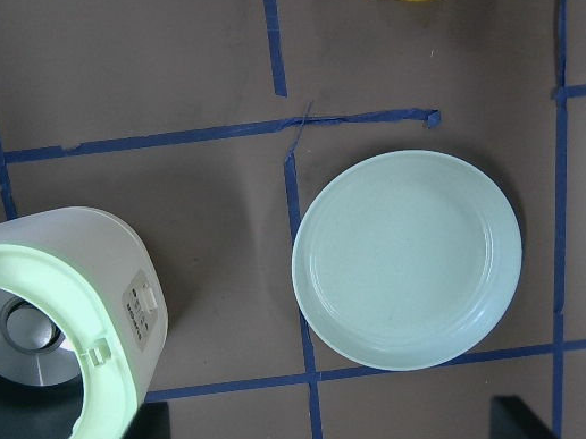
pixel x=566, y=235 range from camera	48 cm
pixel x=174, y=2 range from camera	42 cm
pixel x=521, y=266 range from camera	48 cm
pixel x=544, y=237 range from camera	48 cm
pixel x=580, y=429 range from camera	53 cm
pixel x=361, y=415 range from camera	51 cm
